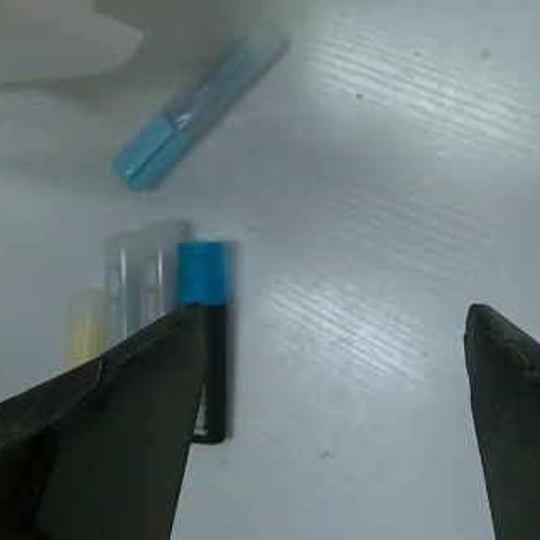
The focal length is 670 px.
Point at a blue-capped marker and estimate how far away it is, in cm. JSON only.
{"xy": [183, 124], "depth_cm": 34.3}
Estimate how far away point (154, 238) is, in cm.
36.3
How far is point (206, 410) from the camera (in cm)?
34.1
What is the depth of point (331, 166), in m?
0.331
